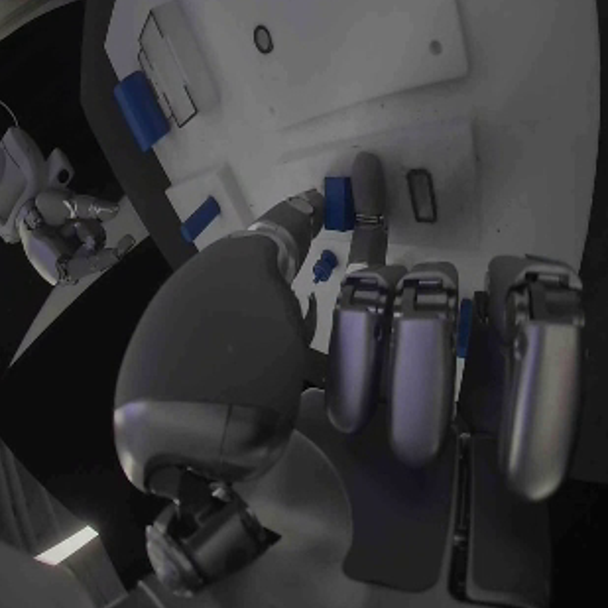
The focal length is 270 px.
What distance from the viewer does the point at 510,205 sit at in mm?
93

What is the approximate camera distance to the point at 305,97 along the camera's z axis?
113 millimetres

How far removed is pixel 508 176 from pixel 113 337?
1.48 m

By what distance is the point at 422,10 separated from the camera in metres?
0.06

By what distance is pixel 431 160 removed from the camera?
0.320ft

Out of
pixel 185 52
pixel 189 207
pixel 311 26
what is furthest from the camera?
pixel 189 207

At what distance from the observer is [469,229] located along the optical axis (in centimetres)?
10.7

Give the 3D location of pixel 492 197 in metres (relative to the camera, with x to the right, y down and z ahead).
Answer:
(0.083, -0.034, 0.097)

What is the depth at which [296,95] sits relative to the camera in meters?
0.12

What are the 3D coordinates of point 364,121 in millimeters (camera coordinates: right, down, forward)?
(29, -68, 113)

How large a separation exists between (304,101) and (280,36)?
0.03m

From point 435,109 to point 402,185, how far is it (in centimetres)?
3.3

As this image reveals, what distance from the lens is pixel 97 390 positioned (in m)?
1.09

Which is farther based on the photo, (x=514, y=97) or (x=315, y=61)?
(x=315, y=61)

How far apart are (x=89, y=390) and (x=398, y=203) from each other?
1475mm

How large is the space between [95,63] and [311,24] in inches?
16.11

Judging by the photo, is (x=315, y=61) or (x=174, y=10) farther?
(x=174, y=10)

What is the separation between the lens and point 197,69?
144 millimetres

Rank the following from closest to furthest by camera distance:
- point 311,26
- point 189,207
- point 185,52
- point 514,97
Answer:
point 514,97 → point 311,26 → point 185,52 → point 189,207

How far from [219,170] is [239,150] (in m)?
0.03

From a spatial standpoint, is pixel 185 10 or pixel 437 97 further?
pixel 185 10

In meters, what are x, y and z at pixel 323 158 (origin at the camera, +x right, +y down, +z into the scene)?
(0.010, -0.061, 0.133)

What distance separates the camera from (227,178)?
0.682 ft
